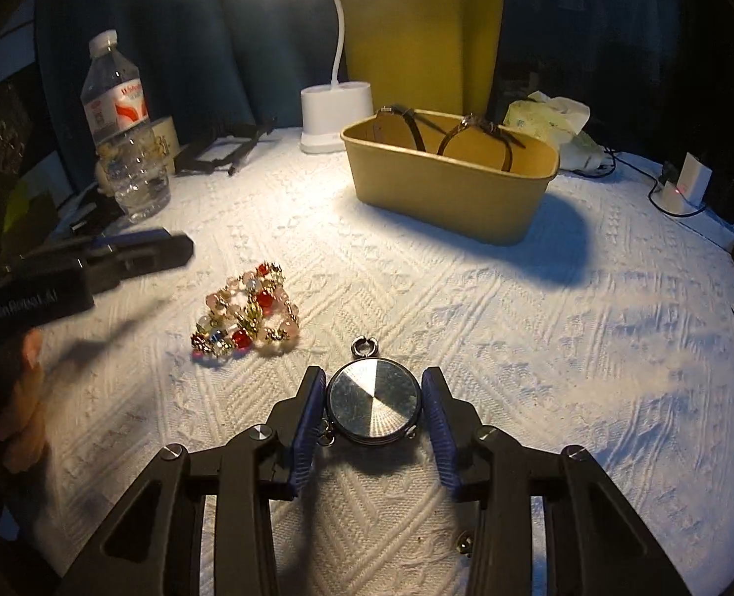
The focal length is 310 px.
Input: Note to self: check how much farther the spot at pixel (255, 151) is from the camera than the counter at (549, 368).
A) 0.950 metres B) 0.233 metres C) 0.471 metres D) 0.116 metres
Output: B
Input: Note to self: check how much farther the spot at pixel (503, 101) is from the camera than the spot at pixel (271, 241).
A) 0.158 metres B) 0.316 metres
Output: A
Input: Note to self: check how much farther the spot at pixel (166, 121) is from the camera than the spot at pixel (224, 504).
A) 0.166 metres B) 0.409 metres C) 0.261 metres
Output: C
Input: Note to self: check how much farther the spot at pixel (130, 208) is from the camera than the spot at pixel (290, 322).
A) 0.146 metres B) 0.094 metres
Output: B
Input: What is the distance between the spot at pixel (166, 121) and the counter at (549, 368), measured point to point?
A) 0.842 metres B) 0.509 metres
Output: B
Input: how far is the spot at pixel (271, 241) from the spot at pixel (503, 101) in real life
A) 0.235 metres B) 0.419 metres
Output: B
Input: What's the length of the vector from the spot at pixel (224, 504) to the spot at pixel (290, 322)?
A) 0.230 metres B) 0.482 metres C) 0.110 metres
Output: C
